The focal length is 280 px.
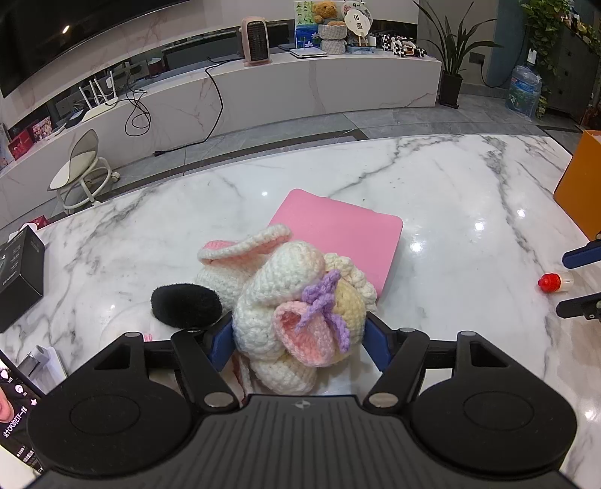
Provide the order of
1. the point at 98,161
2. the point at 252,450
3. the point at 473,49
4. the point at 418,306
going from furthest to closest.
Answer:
the point at 473,49
the point at 98,161
the point at 418,306
the point at 252,450

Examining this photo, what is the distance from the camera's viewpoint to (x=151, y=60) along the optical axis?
3.362ft

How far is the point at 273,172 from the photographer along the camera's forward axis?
0.31 meters

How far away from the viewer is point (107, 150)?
1049mm

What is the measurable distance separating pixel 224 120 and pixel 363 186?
3.679 ft

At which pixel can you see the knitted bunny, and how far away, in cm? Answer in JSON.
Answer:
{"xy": [296, 319], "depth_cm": 11.5}

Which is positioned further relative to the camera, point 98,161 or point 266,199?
point 98,161

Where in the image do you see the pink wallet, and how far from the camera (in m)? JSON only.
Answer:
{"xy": [345, 233], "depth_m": 0.215}

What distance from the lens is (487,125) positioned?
1.28 metres

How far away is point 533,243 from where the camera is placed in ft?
0.75

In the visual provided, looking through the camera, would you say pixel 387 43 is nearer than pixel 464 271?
No

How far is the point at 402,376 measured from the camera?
0.07 m

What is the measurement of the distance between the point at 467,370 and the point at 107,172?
1.46m

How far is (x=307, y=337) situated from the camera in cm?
11.3

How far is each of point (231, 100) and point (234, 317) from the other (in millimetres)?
1245

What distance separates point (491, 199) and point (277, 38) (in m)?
1.46

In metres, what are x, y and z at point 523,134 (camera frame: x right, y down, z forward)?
(1.421, -0.758, 1.260)

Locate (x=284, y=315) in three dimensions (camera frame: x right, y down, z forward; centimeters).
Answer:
(-0.7, 2.6, 11.3)

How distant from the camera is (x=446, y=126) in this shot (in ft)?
4.03
